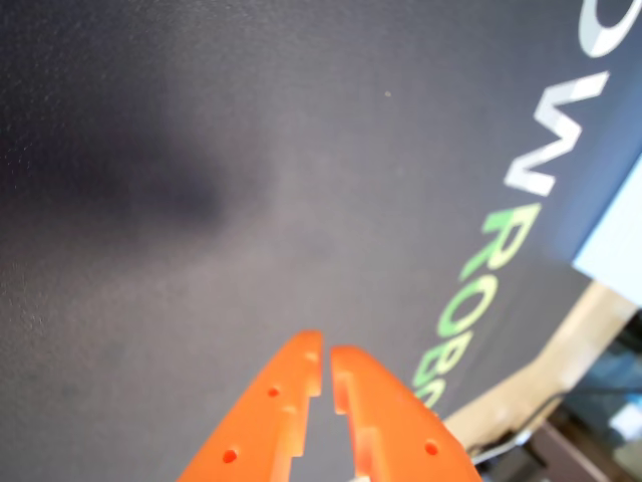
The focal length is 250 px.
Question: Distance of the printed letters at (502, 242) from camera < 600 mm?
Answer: yes

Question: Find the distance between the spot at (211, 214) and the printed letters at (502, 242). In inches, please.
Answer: Straight line: 11.3 in.

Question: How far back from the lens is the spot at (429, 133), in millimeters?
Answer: I'd estimate 160 mm.

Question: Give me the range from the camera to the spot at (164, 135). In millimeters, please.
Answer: It's 102 mm away.

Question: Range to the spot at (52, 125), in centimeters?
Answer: Close to 8.7 cm.

